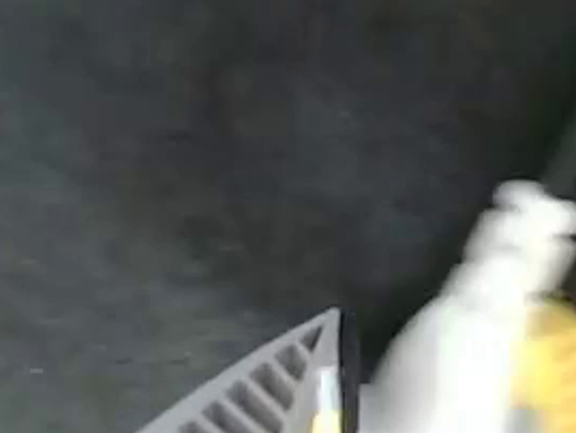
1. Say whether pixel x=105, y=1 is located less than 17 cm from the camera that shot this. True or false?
true
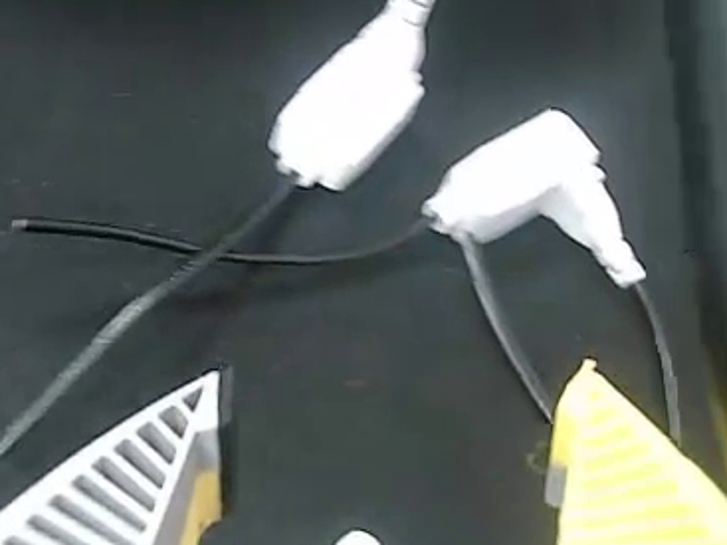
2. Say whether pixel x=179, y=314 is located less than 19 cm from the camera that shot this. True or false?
false
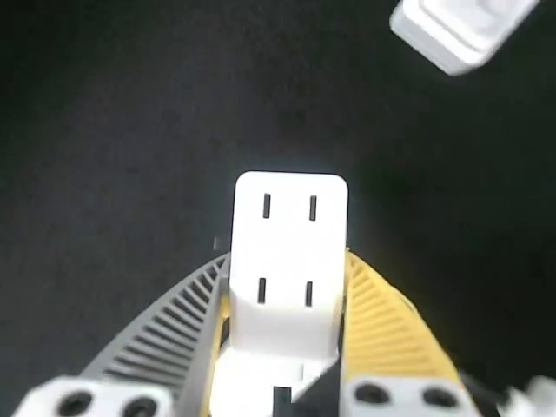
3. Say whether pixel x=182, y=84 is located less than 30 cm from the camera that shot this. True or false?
true
